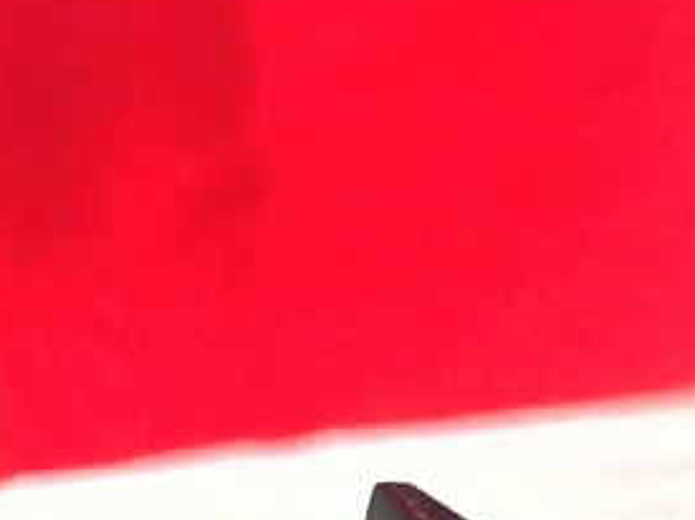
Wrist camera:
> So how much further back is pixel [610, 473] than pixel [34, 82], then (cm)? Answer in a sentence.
Relative to the camera, pixel [610, 473] is deeper than pixel [34, 82] by 11 cm.
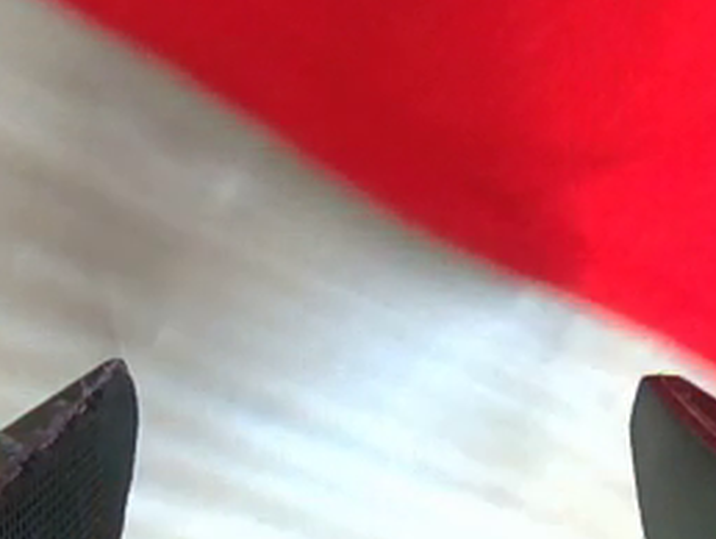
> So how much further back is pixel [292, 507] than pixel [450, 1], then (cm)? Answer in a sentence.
Relative to the camera, pixel [292, 507] is deeper than pixel [450, 1] by 3 cm.
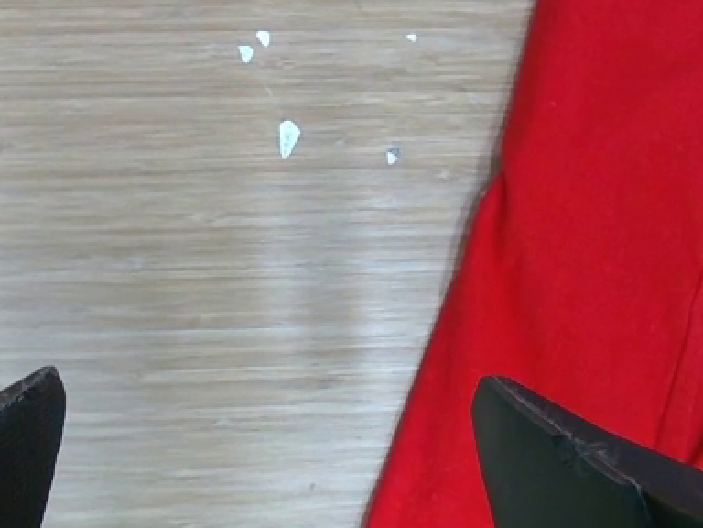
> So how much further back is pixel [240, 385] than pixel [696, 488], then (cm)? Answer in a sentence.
Relative to the camera, pixel [240, 385] is deeper than pixel [696, 488] by 22 cm.
